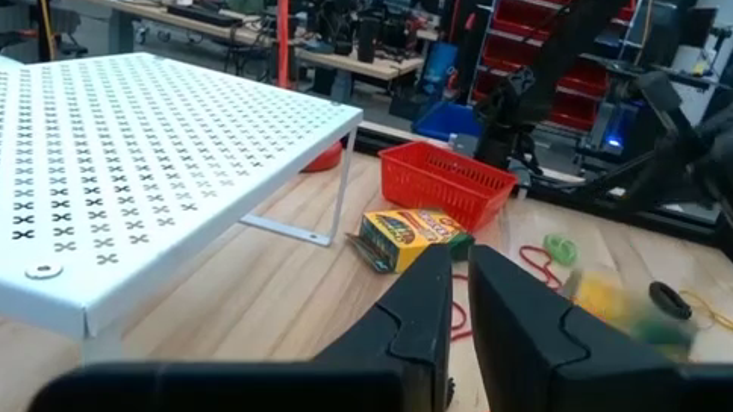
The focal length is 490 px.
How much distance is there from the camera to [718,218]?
0.685m

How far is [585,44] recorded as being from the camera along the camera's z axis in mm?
585

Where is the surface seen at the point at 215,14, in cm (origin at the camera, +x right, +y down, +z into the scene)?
(-65.2, -83.8, 217.5)

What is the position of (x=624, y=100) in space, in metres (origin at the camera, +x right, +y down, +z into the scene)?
(1.756, -0.715, 3.143)

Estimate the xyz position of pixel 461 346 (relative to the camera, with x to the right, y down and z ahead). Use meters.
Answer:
(0.075, 0.110, 0.385)

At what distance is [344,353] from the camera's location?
6.3cm

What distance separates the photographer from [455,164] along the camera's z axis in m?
0.657

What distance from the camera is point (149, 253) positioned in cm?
18.6

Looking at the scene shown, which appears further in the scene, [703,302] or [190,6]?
[190,6]

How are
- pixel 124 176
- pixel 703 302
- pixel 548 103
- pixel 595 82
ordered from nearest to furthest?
pixel 124 176, pixel 703 302, pixel 548 103, pixel 595 82

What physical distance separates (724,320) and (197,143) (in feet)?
1.779

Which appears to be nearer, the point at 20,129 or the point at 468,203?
the point at 20,129

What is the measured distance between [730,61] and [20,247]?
404.2 cm

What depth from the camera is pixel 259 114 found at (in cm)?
37.3

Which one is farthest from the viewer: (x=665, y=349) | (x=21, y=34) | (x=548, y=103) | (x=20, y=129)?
(x=21, y=34)

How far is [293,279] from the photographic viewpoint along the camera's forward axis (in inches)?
16.90

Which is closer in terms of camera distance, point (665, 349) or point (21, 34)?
point (665, 349)

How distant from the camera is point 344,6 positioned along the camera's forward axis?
2130mm

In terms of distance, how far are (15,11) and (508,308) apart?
2981mm

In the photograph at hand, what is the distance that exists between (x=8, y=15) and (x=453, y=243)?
8.912 feet

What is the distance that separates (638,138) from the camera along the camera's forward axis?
3.144 meters

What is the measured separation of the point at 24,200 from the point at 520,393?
0.207 metres

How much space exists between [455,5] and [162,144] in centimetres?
349.0
